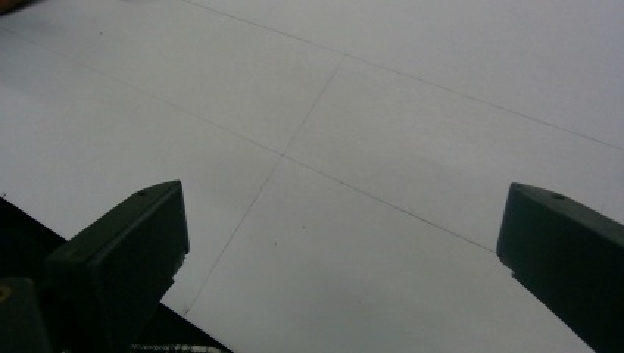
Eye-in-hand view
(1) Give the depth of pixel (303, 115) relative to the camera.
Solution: 8.7 in.
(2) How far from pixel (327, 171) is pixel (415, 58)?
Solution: 4.3 in.
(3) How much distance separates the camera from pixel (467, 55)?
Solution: 9.1 in.
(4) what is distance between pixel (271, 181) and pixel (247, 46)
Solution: 4.6 in.
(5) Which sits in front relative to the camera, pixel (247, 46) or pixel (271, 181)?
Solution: Pixel (271, 181).
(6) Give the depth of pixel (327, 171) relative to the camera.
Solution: 8.0 in.
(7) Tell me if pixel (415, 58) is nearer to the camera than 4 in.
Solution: No.
